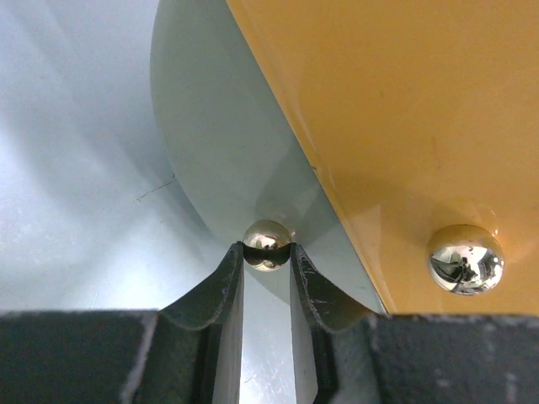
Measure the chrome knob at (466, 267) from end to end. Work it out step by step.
Actual size: about 2.2 cm
Endpoints: (466, 225), (466, 295)
Apparent size = 295 - 225 = 70 px
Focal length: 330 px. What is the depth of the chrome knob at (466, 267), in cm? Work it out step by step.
Depth = focal length * actual size / apparent size = 330 * 2.2 / 70 = 10.4 cm
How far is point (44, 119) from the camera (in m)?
0.128
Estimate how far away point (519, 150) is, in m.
0.091
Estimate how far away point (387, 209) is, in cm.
11.7
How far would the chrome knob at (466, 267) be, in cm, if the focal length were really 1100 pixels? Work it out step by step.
Depth = focal length * actual size / apparent size = 1100 * 2.2 / 70 = 34.6 cm
